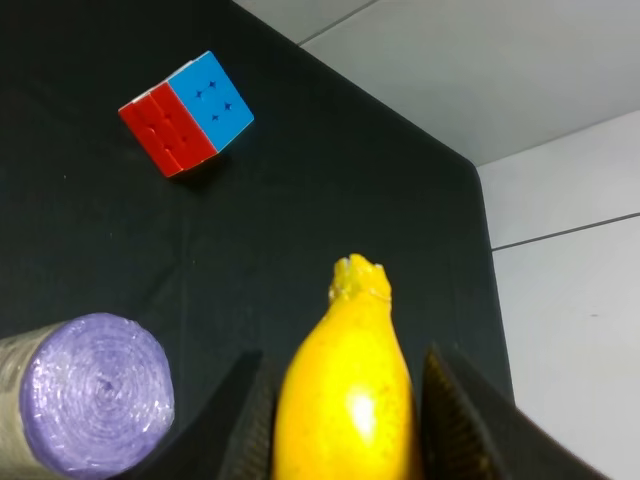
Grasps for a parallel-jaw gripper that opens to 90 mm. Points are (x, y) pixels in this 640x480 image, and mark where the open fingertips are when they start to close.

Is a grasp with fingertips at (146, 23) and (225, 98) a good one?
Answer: No

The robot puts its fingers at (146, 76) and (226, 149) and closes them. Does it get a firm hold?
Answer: Yes

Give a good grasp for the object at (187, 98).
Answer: [[151, 67], [218, 163]]

